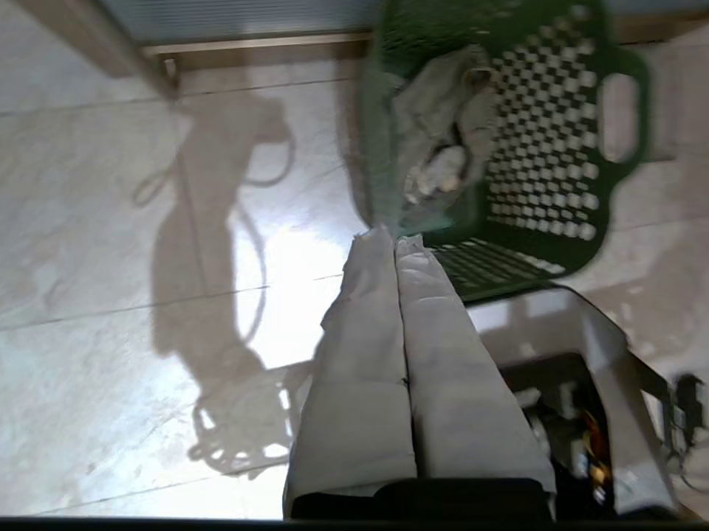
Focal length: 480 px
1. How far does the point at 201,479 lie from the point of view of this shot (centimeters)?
89.5 centimeters
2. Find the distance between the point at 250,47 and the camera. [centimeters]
75.6 centimeters
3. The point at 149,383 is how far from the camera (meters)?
0.862 meters
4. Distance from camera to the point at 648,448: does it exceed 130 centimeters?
no
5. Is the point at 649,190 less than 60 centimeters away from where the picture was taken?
no
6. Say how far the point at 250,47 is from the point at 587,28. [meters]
0.483 meters
